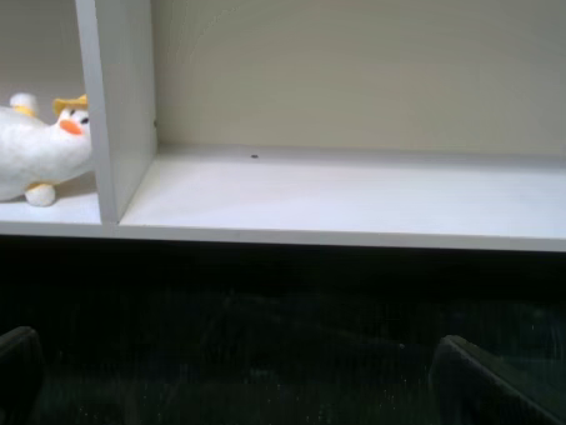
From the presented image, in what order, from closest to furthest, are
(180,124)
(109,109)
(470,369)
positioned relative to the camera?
(470,369), (109,109), (180,124)

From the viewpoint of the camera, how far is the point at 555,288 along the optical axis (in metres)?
0.42

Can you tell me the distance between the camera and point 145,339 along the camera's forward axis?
0.32 metres

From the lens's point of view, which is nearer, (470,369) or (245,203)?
(470,369)

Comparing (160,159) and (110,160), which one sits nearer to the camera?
(110,160)

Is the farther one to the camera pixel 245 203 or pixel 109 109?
pixel 245 203

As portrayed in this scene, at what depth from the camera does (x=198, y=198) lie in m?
0.36

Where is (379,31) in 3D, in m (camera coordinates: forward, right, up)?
(0.452, 0.102, 0.194)

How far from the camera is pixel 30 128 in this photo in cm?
30.8

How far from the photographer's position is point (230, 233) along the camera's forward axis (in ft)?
1.02

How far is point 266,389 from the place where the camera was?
0.29m

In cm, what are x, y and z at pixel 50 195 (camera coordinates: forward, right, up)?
(31.7, -19.1, 1.4)

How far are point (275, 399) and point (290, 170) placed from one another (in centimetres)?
23.0

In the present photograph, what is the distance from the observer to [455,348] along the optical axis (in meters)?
0.09

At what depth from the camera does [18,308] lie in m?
0.33

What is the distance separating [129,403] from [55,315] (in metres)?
0.12

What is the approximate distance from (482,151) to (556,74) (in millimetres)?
108

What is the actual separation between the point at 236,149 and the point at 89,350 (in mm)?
271

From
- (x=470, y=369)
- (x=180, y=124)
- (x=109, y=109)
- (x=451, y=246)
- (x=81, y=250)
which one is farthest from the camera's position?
(x=180, y=124)

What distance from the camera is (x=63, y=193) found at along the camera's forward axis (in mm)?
334

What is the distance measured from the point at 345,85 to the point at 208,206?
23.3 cm

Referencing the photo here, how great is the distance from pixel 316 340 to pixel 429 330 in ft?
0.32

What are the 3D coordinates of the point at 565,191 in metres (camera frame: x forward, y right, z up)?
(0.437, 0.278, 0.020)
